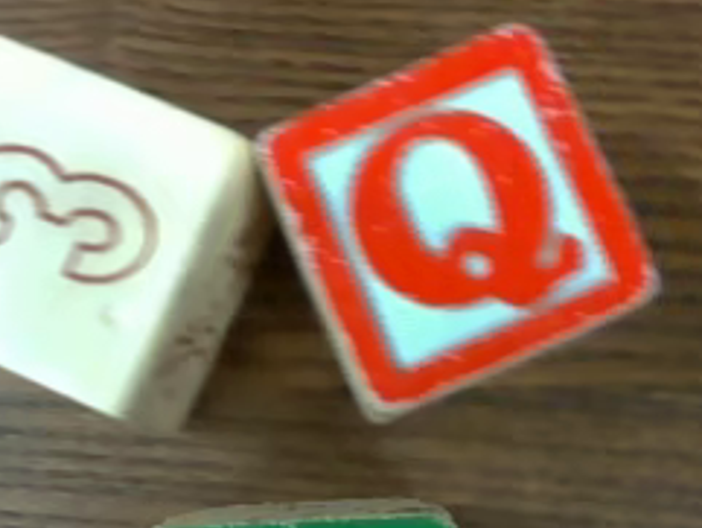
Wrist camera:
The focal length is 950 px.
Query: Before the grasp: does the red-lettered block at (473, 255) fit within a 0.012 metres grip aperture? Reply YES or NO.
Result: NO
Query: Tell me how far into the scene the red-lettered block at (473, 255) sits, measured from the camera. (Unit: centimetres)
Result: The camera is 9.0 centimetres from the red-lettered block at (473, 255).
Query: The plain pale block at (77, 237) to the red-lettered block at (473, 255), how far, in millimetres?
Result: Around 38 millimetres, point to point.
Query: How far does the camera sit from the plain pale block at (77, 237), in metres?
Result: 0.091 metres, roughly.
